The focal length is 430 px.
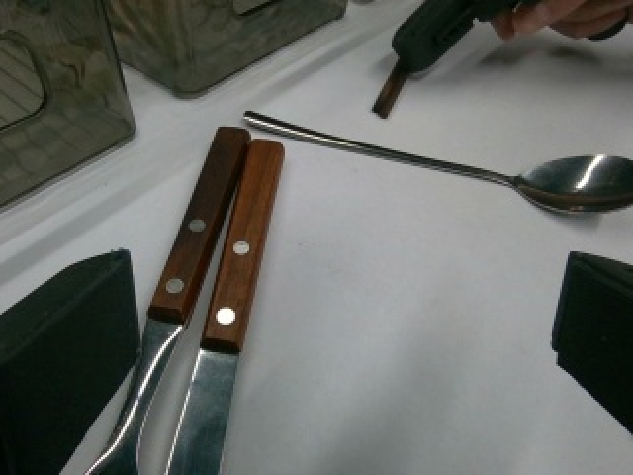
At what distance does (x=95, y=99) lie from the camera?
17.3 cm

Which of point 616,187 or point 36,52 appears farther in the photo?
point 616,187

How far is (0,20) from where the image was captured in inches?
5.17

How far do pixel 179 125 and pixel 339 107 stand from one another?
84 millimetres

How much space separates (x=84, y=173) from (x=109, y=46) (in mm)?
54

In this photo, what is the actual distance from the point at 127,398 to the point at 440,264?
0.122 m

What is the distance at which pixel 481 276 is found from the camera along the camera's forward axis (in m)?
0.172

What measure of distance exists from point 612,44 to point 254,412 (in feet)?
1.161

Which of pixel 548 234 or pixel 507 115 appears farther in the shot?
pixel 507 115

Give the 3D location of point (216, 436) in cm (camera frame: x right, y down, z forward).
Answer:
(-2.8, 5.6, 12.1)

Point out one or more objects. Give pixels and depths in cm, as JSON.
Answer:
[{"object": "fork", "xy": [184, 254], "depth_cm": 15.1}, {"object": "knife", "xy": [240, 258], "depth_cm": 15.3}]

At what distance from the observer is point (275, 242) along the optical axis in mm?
171

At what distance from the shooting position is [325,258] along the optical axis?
16.9cm

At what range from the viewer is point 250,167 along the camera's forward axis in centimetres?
18.1

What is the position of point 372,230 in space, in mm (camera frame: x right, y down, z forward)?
(23, -3, 181)

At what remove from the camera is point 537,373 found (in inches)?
5.88

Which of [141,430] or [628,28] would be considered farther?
[628,28]

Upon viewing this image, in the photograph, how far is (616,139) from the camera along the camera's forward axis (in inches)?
9.46
